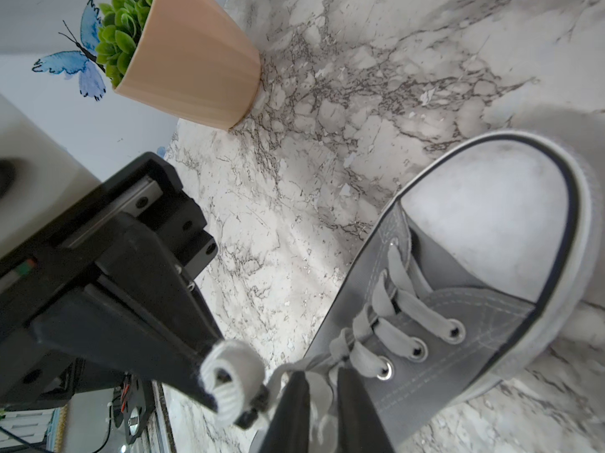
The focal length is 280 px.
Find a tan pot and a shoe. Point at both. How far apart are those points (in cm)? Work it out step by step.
Tan pot: at (193, 73), depth ≈ 28.3 cm
Shoe: at (470, 271), depth ≈ 10.9 cm
Gap across the image ≈ 24.5 cm
Depth gap = 28.3 − 10.9 = 17.4 cm
Straight-line distance = √(gap across the image² + depth gap²) = √(24.5² + 17.4²) = 30.1 cm
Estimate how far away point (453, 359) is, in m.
0.112
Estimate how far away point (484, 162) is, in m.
0.115
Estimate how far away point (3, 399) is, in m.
0.078
